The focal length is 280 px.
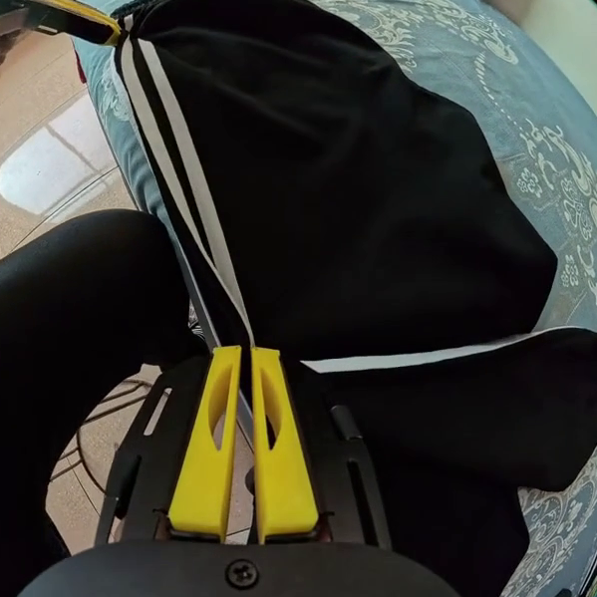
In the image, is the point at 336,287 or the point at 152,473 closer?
the point at 152,473

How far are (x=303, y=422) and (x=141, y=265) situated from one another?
17.1 cm

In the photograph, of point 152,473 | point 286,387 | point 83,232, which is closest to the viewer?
point 152,473

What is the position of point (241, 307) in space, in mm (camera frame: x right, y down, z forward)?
(-35, 5, 173)

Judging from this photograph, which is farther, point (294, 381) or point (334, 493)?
point (294, 381)

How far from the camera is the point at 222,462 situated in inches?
2.45

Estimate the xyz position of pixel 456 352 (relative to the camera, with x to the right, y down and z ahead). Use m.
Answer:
(0.117, 0.033, 0.189)

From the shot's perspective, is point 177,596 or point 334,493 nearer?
point 177,596

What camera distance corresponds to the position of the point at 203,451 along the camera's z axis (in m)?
0.064

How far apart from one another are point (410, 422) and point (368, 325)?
0.073 meters

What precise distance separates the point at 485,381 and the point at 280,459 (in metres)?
0.193

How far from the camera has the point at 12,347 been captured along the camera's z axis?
0.363 ft

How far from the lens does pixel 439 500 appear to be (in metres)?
0.170

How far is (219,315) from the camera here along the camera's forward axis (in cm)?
17.4

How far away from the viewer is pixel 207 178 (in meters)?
0.183

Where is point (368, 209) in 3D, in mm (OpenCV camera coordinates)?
(51, -65, 201)

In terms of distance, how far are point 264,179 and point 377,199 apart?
0.268 ft

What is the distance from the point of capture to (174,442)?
65mm

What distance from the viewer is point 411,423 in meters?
0.175

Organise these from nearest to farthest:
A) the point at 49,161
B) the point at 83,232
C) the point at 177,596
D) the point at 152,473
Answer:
the point at 177,596 → the point at 152,473 → the point at 83,232 → the point at 49,161

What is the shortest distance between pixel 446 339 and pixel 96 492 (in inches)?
36.44

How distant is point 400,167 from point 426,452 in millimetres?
214

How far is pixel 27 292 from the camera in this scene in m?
0.126
